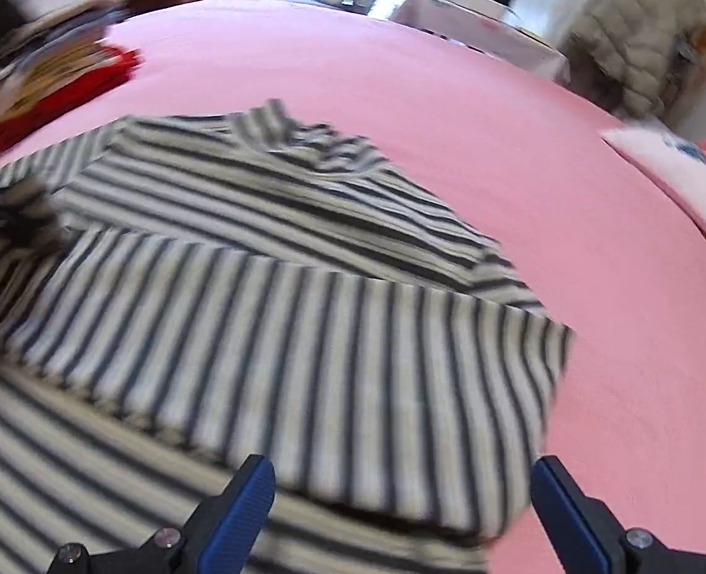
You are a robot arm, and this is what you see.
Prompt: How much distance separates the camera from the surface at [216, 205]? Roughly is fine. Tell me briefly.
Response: Maybe 26 centimeters.

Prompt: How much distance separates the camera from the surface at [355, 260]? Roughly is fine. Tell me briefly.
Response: Maybe 25 centimeters.

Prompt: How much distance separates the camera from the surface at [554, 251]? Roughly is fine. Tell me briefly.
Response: Maybe 34 centimeters.

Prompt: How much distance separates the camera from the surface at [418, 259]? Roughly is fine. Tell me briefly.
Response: Maybe 26 centimeters.

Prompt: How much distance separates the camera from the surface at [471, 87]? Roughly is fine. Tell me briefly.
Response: Maybe 65 centimeters.

